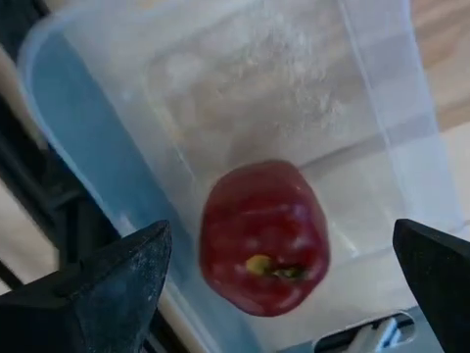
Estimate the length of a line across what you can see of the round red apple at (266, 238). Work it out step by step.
Physical size ≈ 5.7 cm
Edge pixels: (200, 238), (327, 238)
Apparent size = 327 - 200 = 127 px
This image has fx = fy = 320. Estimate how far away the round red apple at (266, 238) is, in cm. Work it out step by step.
Depth = focal length * physical size / apparent size = 320 * 5.7 / 127 = 14.4 cm
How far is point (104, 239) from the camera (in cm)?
14.3
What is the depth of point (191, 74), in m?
0.188
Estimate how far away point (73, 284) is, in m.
0.062
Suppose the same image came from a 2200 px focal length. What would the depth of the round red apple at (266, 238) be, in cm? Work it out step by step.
Depth = focal length * physical size / apparent size = 2200 * 5.7 / 127 = 98.7 cm
